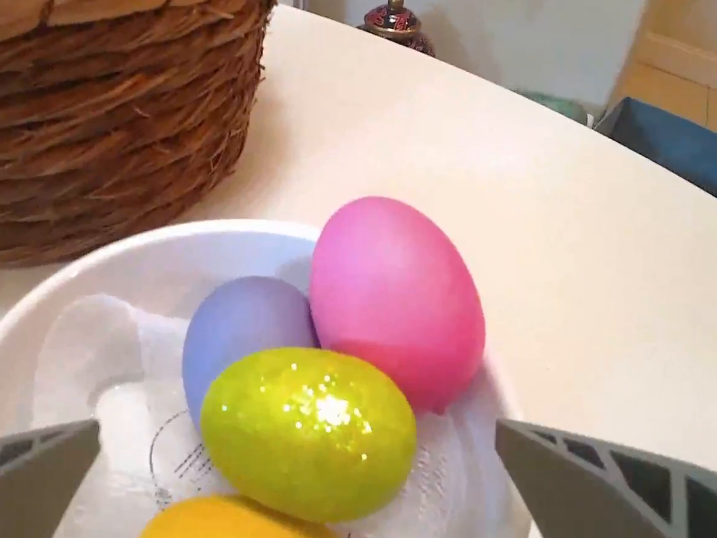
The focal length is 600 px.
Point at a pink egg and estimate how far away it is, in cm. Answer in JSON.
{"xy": [393, 296], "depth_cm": 13.5}
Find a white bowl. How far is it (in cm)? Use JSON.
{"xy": [159, 271], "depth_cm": 18.3}
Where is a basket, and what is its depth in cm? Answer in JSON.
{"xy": [11, 98], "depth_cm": 18.4}
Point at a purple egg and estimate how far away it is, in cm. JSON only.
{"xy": [246, 318], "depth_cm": 15.1}
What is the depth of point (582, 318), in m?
0.24
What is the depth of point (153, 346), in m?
0.18
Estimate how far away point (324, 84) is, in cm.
37.1
